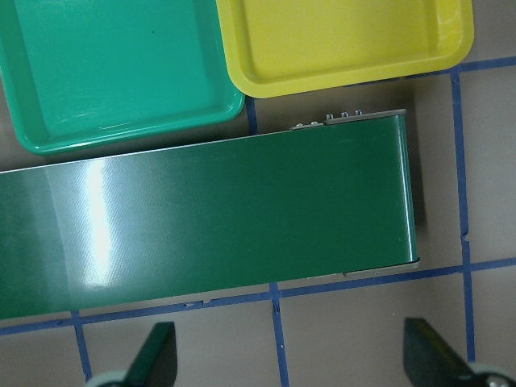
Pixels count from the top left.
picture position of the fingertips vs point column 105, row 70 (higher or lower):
lower
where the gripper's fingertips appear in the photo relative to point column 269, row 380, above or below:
above
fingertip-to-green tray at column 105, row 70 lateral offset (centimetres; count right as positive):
-18.5
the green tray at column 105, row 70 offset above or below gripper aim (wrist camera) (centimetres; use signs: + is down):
-16.5
